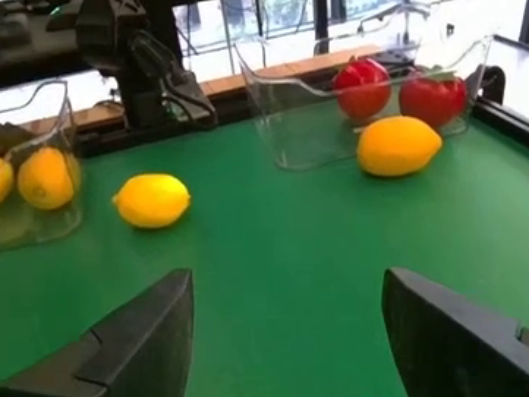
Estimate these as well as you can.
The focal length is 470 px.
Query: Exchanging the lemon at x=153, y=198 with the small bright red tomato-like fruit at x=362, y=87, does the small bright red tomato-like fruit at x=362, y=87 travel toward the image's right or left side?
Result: left
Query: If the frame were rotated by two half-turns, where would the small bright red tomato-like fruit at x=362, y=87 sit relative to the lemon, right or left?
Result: right
